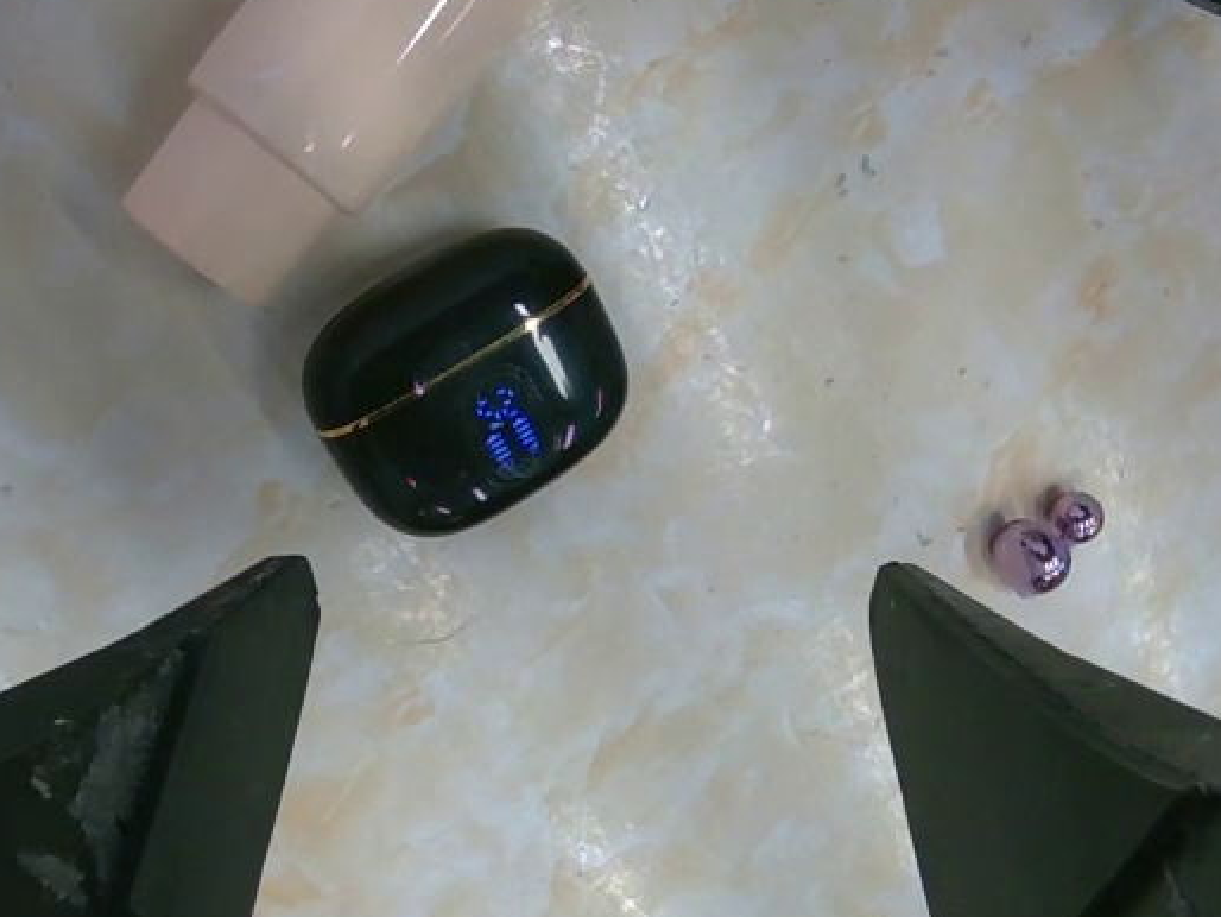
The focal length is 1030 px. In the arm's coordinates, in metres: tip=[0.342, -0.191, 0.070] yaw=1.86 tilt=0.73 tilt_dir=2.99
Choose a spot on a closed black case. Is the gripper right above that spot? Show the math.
Closed black case: at (466, 381)
Where the gripper would land: (514, 527)
Gap right in the picture ≈ -0.009 m
Gap up in the picture ≈ 0.027 m
Picture right, in the arm's axes = (cos(yaw), sin(yaw)) = (cos(1.86), sin(1.86)) = (-0.285, 0.958)
Picture up, in the arm's axes = (-sin(yaw), cos(yaw)) = (-0.958, -0.285)
Move = gap right × picture right + gap up × picture up = -0.009 × (-0.285, 0.958) + 0.027 × (-0.958, -0.285) = (-0.023, -0.016) m
Goal = tip + move = (0.342, -0.191) + (-0.023, -0.016) = (0.319, -0.207) m
Length of the move = √((-0.023)² + (-0.016)²) = 0.028 m
Lined up (within 0.02 m)? 0.028 ≥ 0.02, so no
